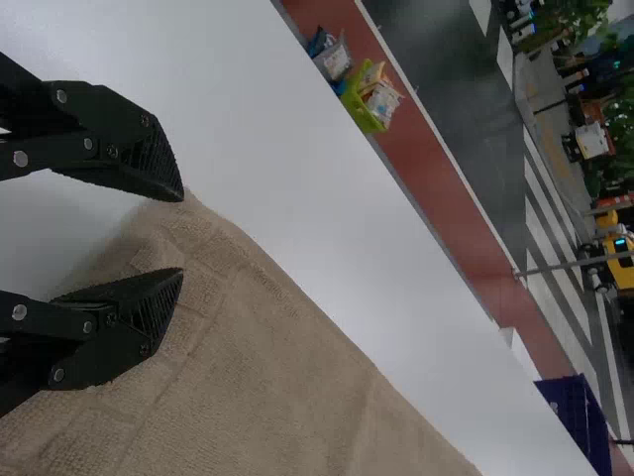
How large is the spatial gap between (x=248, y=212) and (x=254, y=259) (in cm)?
3.5

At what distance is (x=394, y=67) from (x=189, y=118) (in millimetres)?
2757

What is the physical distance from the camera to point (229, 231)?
0.26 m

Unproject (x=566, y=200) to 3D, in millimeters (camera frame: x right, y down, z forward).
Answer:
(4257, -569, 6575)

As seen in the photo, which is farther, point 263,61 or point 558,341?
point 558,341

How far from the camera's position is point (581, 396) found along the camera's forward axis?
1956 millimetres

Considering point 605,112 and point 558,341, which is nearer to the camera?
point 558,341

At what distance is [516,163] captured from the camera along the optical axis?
4.72 metres

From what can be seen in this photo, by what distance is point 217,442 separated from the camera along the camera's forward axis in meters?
0.21

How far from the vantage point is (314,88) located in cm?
37.4

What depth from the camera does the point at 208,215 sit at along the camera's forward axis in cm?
24.8

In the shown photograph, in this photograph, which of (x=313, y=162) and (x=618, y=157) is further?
(x=618, y=157)

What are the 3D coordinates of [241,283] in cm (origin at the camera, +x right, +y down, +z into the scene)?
(-4.9, 3.2, 25.3)

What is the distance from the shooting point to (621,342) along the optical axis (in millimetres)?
6988

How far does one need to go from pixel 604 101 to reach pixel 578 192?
3767 millimetres

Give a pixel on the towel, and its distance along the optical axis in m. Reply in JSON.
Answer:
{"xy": [266, 367], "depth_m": 0.251}

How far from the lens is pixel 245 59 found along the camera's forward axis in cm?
31.4

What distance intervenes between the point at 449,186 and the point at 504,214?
124.1 centimetres
